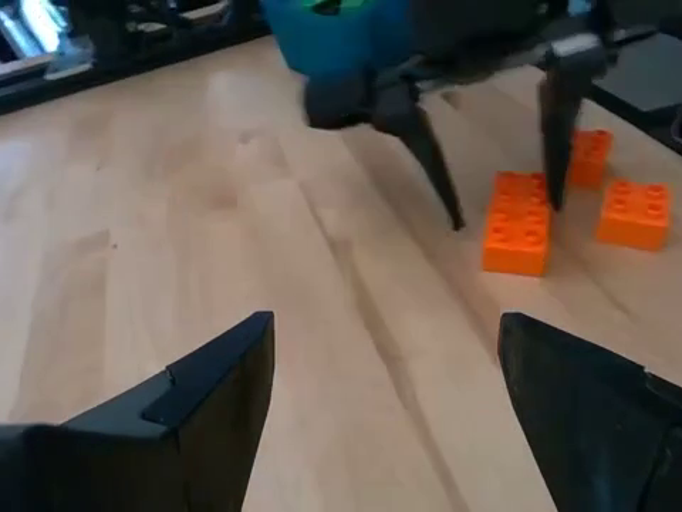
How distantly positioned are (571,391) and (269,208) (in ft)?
0.874

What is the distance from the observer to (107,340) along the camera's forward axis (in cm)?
26.1

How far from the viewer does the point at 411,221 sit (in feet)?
0.948

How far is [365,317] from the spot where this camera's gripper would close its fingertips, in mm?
135

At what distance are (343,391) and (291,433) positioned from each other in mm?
30

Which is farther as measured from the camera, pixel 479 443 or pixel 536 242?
pixel 536 242

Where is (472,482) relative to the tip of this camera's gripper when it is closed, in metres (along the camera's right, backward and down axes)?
(0.041, -0.070, 0.069)

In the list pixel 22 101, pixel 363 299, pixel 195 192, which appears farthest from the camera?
pixel 22 101

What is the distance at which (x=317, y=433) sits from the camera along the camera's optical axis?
0.204 metres

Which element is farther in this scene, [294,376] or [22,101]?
[22,101]

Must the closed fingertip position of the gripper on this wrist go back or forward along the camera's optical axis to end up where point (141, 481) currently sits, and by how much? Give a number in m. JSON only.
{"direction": "back", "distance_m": 0.057}

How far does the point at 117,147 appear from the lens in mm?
417

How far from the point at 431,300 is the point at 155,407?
0.194m

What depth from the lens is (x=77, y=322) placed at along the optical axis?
0.901 ft

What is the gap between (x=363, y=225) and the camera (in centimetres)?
29.4

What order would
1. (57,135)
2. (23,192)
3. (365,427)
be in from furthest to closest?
(57,135)
(23,192)
(365,427)

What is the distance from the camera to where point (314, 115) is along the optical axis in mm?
247

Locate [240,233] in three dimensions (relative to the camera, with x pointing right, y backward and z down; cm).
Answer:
(-6.7, -30.7, -1.5)

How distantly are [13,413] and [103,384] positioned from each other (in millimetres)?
47

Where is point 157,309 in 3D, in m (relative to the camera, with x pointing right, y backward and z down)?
(-0.109, -0.272, 0.032)

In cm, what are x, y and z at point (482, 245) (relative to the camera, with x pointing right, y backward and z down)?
(8.2, -26.6, -0.6)

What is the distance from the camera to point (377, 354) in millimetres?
227

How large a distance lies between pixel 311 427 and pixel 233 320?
0.262ft

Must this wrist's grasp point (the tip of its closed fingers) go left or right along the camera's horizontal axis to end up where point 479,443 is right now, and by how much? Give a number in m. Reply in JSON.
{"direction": "right", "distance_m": 0.047}

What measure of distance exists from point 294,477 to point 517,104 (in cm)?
31.7

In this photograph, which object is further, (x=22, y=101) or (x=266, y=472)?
(x=22, y=101)

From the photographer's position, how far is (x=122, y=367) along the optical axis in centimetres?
24.6
